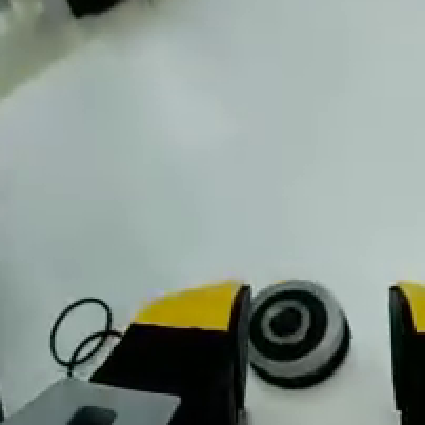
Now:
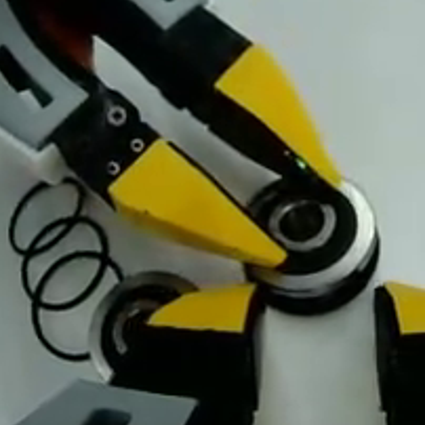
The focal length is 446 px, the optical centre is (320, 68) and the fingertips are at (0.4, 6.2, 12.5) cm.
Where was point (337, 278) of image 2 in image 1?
[317, 360]
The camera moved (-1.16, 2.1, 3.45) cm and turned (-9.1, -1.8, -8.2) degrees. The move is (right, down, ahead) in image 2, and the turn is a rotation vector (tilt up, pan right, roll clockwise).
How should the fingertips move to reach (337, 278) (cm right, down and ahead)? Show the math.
Same point in image 1: (317, 360)
Lens distortion: too large to triangulate
Depth ~ 11.0 cm
Right of the camera ~ 0.4 cm
Down from the camera ~ 5.6 cm
Offset = (right, down, depth) - fingertips = (0.4, 5.6, 11.0) - (0.4, 6.2, 12.5) = (0.0, -0.6, -1.5) cm
Is that point where the fingertips would close? yes
